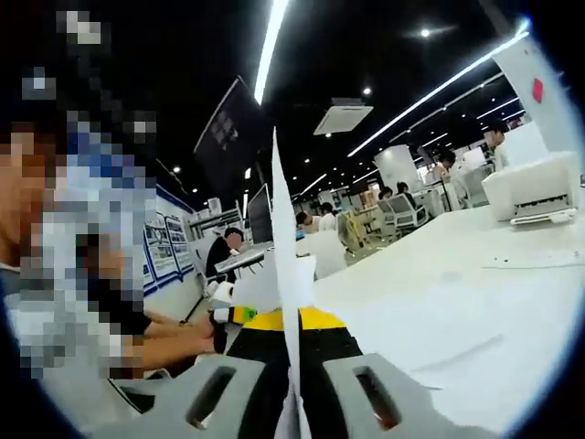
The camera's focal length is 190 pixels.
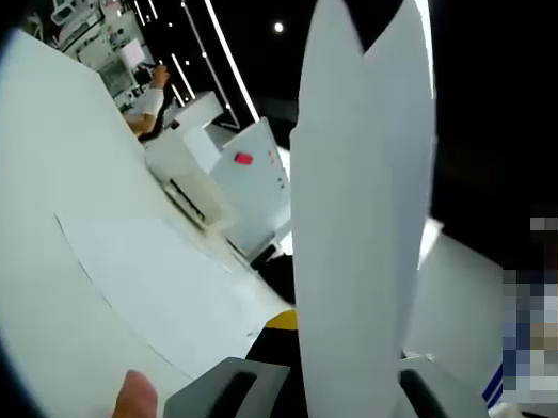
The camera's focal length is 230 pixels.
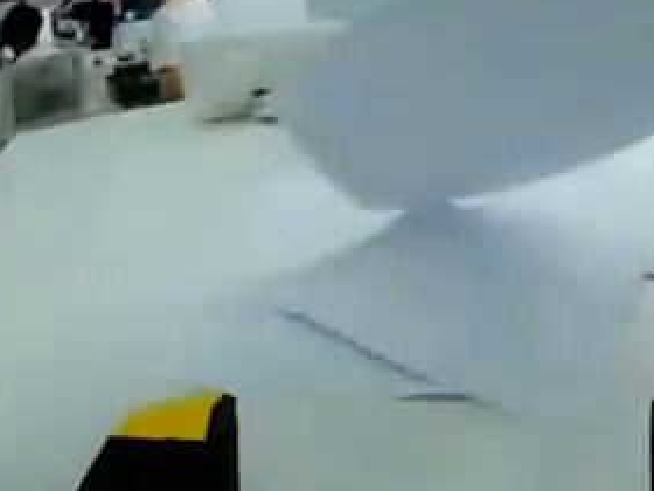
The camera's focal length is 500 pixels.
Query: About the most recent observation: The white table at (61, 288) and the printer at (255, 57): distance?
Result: 1.9 feet
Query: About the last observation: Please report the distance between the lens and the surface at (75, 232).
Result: 1.4 feet
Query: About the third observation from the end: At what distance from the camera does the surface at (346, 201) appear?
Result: 15.3 feet
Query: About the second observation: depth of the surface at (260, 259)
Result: 5.0 feet
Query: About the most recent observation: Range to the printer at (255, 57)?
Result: 2.6 feet
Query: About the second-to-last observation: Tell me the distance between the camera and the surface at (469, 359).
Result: 4.0 feet
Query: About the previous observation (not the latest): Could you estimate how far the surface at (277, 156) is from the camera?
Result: 4.6 feet
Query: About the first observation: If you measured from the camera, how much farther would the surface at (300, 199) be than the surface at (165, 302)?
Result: 8.2 feet
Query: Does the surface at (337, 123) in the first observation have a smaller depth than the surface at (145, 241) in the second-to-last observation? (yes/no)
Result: No
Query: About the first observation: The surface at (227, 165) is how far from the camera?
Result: 2.9 feet
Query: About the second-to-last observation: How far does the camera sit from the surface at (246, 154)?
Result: 4.0 feet
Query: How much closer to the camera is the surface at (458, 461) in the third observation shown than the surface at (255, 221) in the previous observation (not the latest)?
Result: 4.5 feet
